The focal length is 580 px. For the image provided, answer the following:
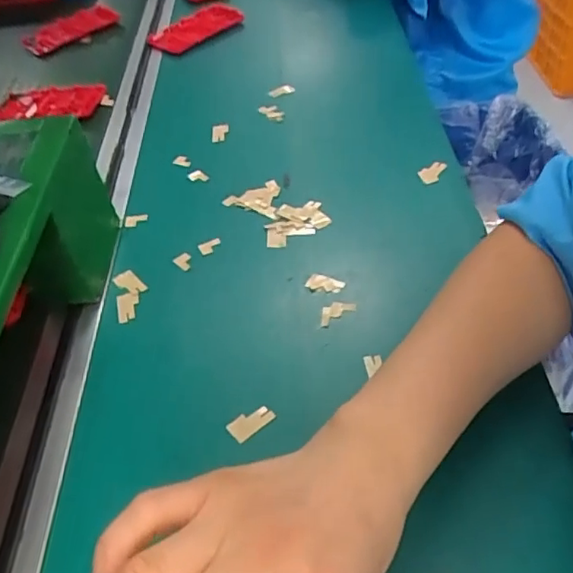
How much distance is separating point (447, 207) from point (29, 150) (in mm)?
737

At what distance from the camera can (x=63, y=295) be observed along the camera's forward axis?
1.431 feet

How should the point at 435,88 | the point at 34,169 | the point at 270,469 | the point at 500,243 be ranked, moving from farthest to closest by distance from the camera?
1. the point at 435,88
2. the point at 34,169
3. the point at 500,243
4. the point at 270,469

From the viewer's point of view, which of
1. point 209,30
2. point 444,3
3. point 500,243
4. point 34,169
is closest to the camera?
point 500,243

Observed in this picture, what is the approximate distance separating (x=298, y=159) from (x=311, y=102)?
0.093m

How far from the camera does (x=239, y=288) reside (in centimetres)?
99.1

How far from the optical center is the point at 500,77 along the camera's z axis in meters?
0.983

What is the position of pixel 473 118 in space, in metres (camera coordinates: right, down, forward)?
(0.278, -0.248, 0.836)

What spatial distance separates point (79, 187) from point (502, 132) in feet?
2.085

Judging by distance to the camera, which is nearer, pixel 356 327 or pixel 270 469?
pixel 270 469

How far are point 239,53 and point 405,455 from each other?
25.76 inches

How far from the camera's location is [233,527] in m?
0.206

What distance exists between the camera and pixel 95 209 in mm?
467

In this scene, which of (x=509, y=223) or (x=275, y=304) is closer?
(x=509, y=223)

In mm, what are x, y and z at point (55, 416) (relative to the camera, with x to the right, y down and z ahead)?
(-147, 83, 383)

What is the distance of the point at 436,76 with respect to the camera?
94.5 cm

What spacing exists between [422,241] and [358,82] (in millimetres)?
301

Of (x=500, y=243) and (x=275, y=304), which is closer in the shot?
(x=500, y=243)

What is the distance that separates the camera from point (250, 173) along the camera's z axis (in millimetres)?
882

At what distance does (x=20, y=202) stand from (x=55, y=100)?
0.343m

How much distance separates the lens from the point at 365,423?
0.260 meters

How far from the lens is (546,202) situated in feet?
1.073

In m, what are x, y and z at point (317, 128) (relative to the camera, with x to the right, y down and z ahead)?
(0.048, -0.239, 0.874)
